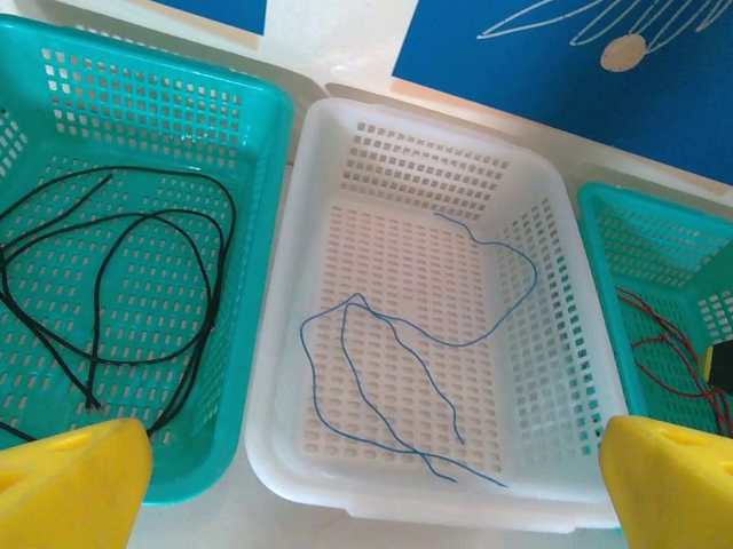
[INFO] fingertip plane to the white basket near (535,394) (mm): 236
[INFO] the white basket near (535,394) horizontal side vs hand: right
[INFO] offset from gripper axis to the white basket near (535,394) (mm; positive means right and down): 142, 190
